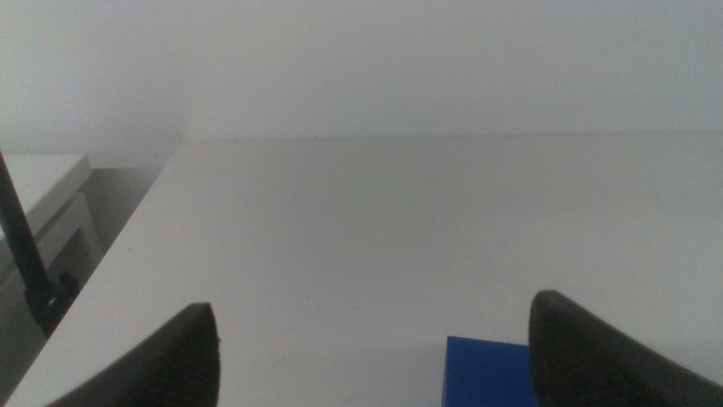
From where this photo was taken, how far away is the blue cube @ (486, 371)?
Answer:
24.1 centimeters.
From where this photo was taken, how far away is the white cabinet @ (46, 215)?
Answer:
52.2 centimeters.
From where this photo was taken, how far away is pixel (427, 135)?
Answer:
64.4 centimeters.
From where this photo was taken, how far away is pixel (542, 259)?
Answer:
41.2 centimeters.
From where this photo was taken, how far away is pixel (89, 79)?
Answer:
60.7 centimeters.
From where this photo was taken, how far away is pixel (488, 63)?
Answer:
60.1 centimeters.
